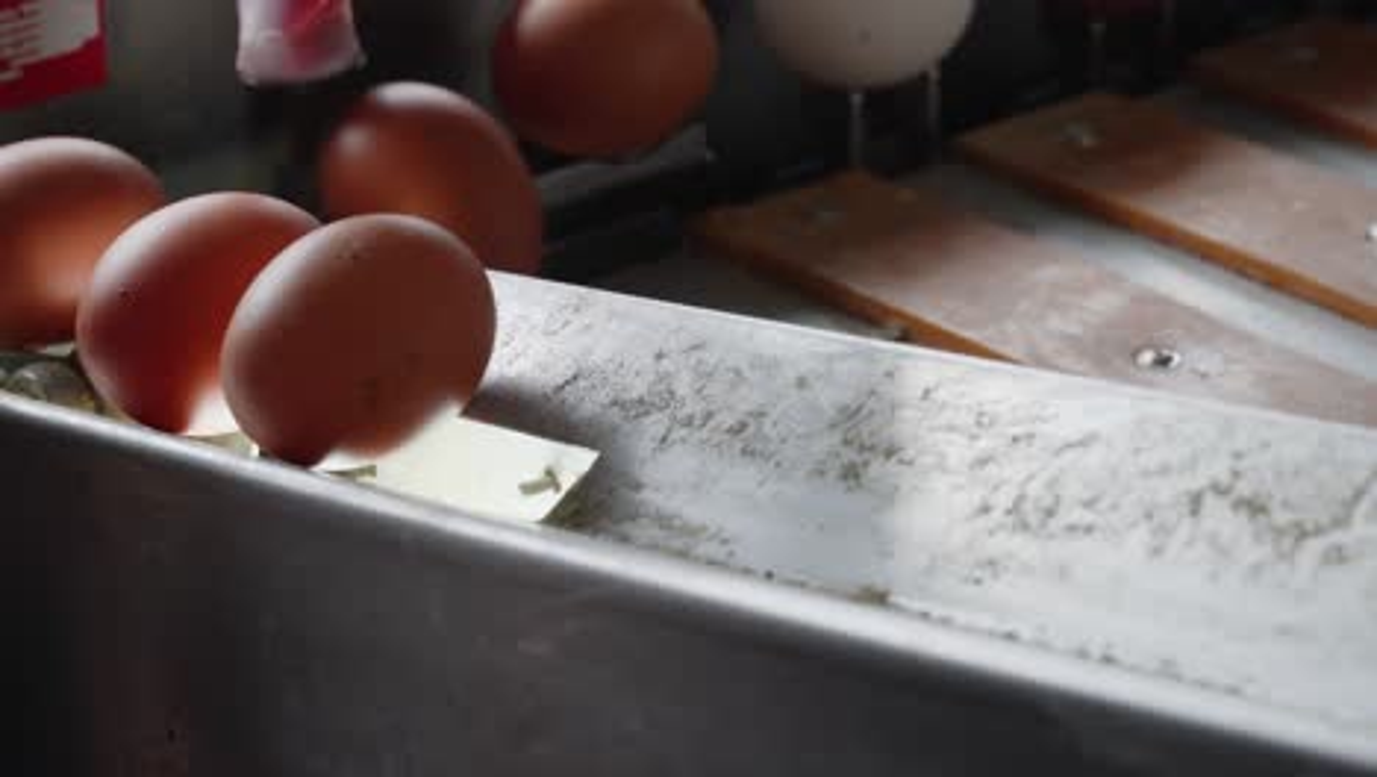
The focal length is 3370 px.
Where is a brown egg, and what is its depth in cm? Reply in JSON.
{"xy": [357, 339], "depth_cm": 62.7}
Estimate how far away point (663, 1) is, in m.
0.825
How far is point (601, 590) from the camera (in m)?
0.555
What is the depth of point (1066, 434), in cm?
61.9
